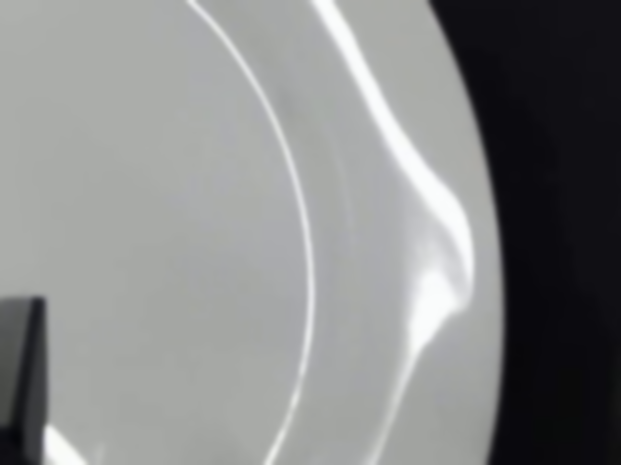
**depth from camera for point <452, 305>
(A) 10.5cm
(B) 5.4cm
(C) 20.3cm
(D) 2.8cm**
C

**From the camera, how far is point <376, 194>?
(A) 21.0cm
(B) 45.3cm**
A

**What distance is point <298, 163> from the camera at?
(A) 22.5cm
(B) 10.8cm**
A

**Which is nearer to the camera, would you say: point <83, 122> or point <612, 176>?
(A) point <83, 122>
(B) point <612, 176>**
B

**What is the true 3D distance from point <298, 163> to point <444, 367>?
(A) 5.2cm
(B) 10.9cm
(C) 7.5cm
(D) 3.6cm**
A

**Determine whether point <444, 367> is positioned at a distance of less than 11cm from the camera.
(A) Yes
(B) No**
B

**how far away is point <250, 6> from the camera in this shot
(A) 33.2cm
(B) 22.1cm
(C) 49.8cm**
B

